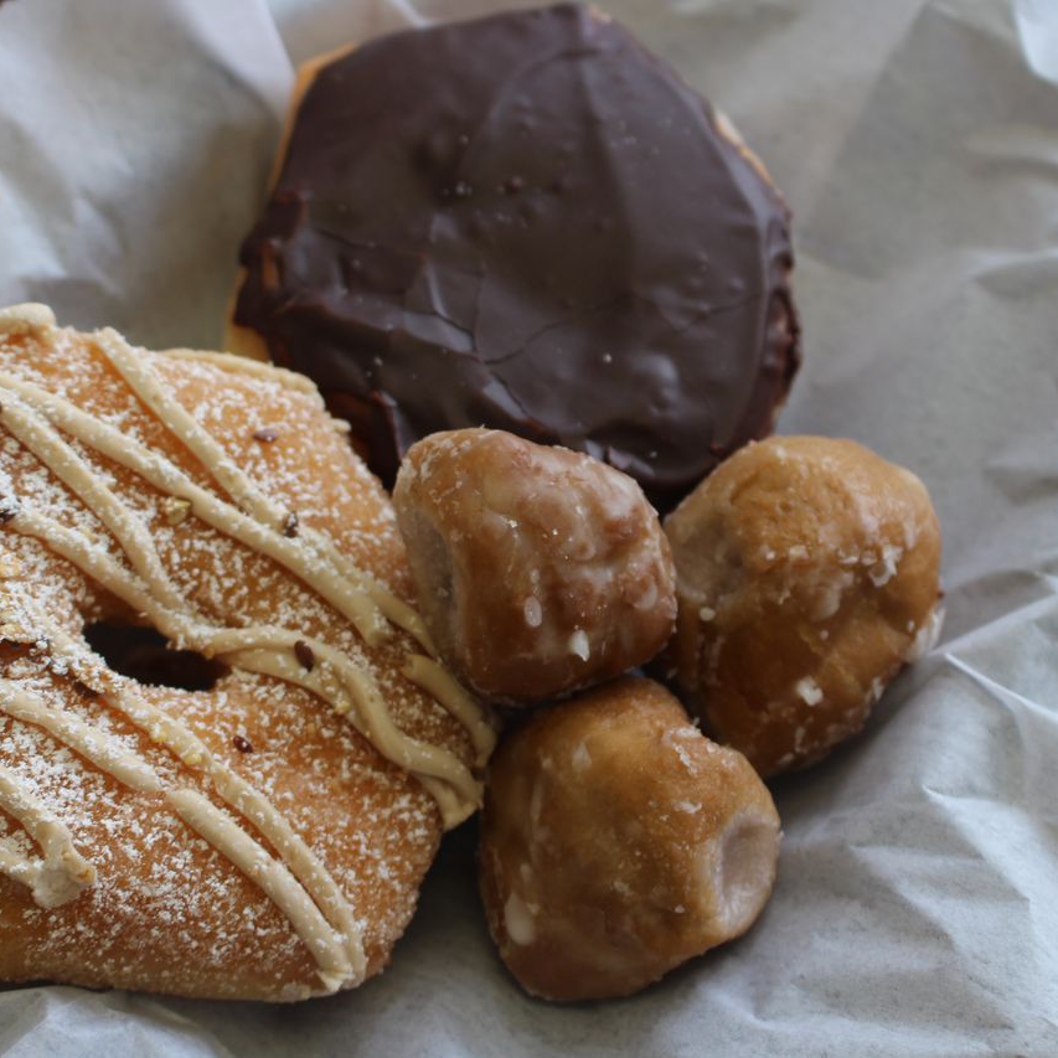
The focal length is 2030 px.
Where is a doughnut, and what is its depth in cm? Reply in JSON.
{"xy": [80, 744], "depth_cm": 24.1}
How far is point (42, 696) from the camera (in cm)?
24.4
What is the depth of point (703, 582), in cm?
26.7
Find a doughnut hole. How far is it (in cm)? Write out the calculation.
Pixel: (799, 593)
Opposite edges: (754, 764), (846, 440)
Apparent span = √((846 − 754)² + (764 − 440)²) = 337 px
True span ≈ 4.4 cm
Distance = focal length × true span ÷ apparent span = 2030 × 4.4 ÷ 337 = 26.5 cm
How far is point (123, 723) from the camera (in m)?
0.25
